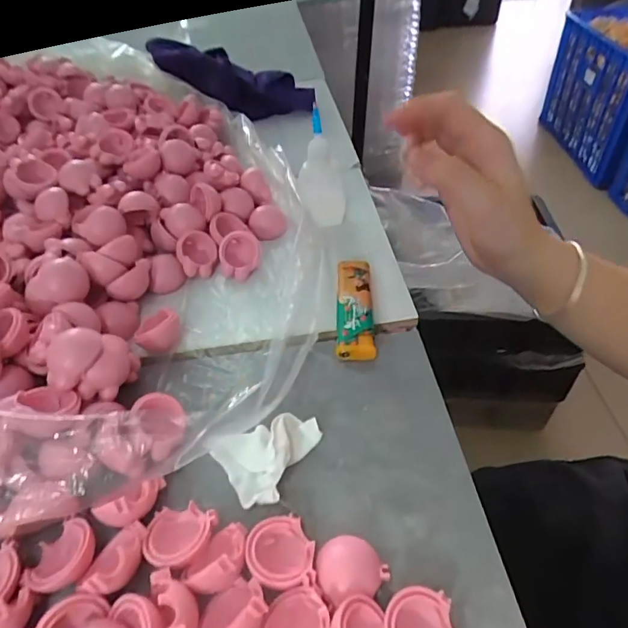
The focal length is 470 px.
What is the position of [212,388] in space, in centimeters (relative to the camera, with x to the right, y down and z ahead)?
(-5.9, 4.4, 27.2)

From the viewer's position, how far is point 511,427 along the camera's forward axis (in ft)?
3.46

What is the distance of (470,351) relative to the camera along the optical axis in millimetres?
919

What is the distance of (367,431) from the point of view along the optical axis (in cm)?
24.9

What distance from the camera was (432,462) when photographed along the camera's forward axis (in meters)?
0.24

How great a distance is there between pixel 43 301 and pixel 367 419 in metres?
0.20

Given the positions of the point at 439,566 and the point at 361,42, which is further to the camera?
the point at 361,42

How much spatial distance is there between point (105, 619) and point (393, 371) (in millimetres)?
182

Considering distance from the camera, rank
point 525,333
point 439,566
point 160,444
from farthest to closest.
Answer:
1. point 525,333
2. point 160,444
3. point 439,566

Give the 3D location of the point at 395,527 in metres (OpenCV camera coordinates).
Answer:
(0.038, 0.099, 0.215)

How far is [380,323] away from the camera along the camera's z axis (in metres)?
0.30

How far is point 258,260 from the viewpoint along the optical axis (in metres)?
0.33

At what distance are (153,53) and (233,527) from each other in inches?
18.44

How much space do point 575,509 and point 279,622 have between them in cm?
28.2

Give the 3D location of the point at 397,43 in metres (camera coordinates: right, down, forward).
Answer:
(0.334, -1.080, 1.858)

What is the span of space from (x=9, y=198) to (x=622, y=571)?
526mm

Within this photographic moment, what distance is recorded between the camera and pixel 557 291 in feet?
1.06

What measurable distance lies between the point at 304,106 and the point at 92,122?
8.81 inches

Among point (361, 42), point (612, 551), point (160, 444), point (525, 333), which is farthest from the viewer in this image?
point (361, 42)

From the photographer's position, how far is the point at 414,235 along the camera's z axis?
95.6cm

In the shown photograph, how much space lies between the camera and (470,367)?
3.117 ft
